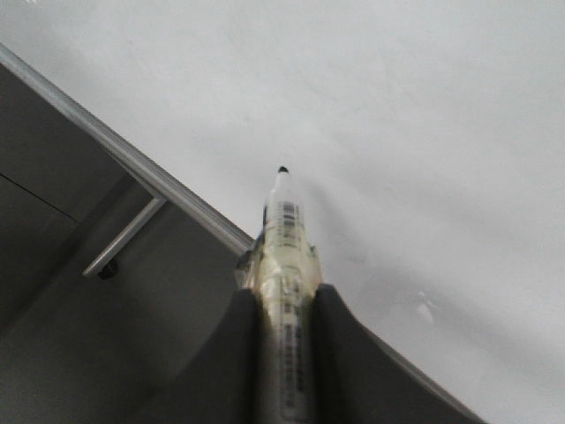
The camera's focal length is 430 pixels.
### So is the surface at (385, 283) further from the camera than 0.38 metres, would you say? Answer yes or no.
No.

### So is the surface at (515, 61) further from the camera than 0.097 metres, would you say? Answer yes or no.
Yes.

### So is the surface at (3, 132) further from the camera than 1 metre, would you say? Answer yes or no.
No.

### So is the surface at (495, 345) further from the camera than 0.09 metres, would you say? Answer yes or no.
Yes.

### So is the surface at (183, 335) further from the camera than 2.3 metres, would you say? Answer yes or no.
No.

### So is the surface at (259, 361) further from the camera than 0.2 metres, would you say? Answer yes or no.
No.

